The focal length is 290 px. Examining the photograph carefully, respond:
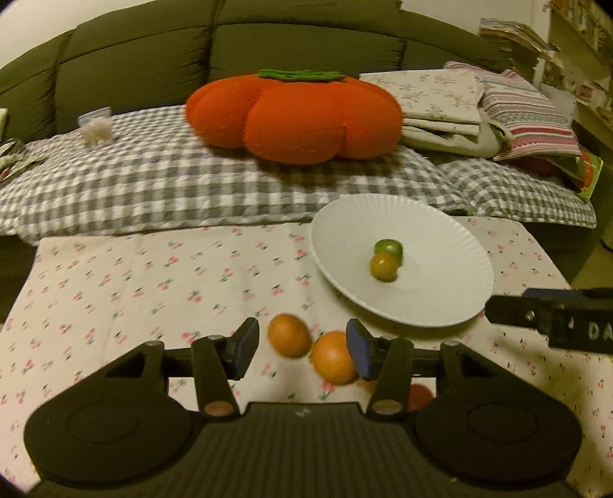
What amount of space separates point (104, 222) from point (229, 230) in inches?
7.11

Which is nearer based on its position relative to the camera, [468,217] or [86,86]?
[468,217]

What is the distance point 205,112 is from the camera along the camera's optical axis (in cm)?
33.6

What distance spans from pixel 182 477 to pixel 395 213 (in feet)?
1.22

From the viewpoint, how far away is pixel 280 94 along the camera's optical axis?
0.33 metres

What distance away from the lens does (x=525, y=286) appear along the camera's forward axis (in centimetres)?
31.0

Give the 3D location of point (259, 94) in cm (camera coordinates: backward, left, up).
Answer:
(-33.7, 5.9, 22.2)

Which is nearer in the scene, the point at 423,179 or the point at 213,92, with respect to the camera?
the point at 213,92

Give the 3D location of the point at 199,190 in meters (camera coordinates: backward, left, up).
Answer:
(-0.345, 0.135, 0.088)

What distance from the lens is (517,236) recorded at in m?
0.38

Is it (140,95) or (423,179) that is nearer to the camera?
(423,179)

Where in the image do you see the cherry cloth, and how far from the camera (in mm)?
(134, 284), 278 mm

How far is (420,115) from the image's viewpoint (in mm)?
509

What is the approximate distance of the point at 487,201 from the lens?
0.42 m

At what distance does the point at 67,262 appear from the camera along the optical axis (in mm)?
288

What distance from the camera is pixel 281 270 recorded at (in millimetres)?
309

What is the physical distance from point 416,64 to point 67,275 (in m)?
1.02

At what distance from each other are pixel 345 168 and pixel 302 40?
1.868ft
